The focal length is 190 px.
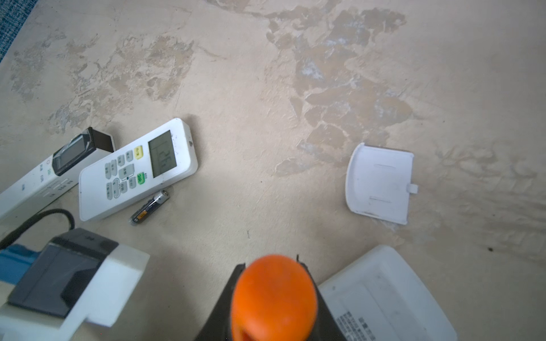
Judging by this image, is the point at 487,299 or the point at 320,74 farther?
the point at 320,74

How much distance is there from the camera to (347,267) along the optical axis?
0.429 feet

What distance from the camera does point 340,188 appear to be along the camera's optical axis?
149mm

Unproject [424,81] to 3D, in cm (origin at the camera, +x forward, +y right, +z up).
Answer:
(15.2, 12.3, 6.4)

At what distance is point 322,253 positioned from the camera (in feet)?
0.466

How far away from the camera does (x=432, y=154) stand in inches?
5.48

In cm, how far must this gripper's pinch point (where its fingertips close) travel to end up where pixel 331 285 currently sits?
5.5

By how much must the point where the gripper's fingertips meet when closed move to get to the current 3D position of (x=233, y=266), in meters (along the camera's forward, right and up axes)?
(0.062, -0.029, -0.024)

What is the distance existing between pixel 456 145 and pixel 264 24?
203 millimetres

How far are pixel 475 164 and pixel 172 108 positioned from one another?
0.270 metres

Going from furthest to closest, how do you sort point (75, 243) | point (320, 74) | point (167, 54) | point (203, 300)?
point (167, 54), point (320, 74), point (203, 300), point (75, 243)

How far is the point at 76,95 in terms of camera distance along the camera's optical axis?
0.266 metres

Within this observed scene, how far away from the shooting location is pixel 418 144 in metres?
0.143

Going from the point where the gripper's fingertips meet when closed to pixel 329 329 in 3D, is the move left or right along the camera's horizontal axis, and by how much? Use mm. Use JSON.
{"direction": "right", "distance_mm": 20}

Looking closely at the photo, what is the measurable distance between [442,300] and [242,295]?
0.452 feet

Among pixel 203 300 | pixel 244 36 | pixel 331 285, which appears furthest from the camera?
pixel 244 36

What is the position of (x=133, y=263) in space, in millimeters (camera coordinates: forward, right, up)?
(109, -77, -51)

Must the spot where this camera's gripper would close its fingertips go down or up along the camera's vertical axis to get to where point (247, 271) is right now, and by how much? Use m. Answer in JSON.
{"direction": "up", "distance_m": 0.019}

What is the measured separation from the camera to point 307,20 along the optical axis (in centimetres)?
19.5

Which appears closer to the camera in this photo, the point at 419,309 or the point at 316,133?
the point at 419,309

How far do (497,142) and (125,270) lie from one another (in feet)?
0.803

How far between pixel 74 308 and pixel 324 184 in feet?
0.523

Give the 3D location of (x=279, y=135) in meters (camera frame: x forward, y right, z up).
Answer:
(0.173, 0.008, 0.028)

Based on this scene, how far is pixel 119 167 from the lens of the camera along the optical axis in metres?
0.192

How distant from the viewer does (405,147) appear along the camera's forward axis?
145 millimetres

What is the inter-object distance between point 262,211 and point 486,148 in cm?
16.4

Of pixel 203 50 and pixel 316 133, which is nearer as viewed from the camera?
pixel 316 133
